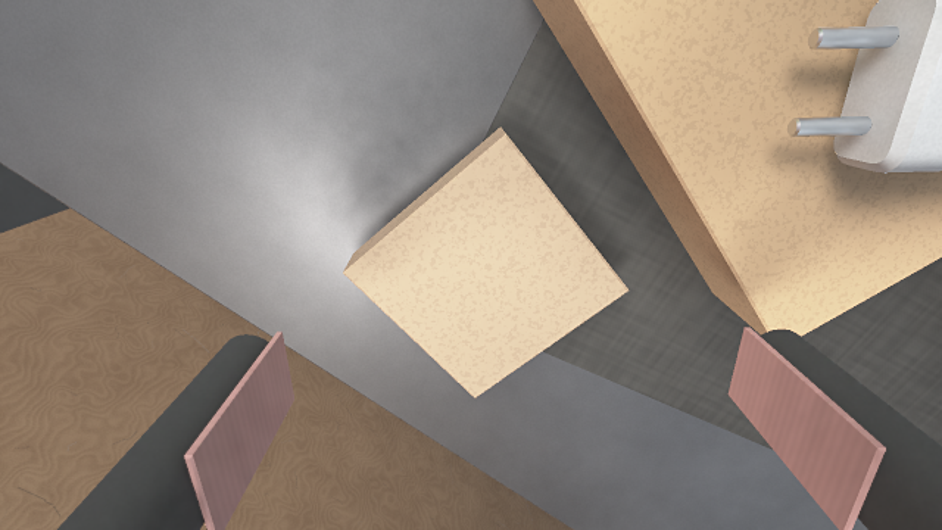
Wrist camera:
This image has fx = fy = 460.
You're looking through the wrist camera. How would you move to aim straight at the box at pixel column 484, row 268?
left: 0.5 centimetres; up: 0.3 centimetres
You're looking through the wrist camera. How would you move to aim straight at the box at pixel column 738, row 156?
right: 6.1 centimetres; up: 4.4 centimetres
You're looking through the wrist camera. How would you move to aim straight at the plug at pixel column 888, row 90?
right: 8.4 centimetres; up: 6.1 centimetres
You're looking through the wrist camera. How would you move to aim straight at the surface at column 601, row 25?
right: 2.1 centimetres; up: 7.5 centimetres
You're looking through the wrist camera. How would you move to aim straight at the surface at column 783, row 127?
right: 7.2 centimetres; up: 5.1 centimetres
You're looking through the wrist camera. How would you move to aim straight at the surface at column 119, row 124?
left: 12.8 centimetres; up: 4.9 centimetres
how far is the box at pixel column 738, row 156 in front of gripper along the direction its pointing
3.1 centimetres
How far must I push the gripper forward so the fingertips line up with the surface at column 601, row 25?
2.9 centimetres
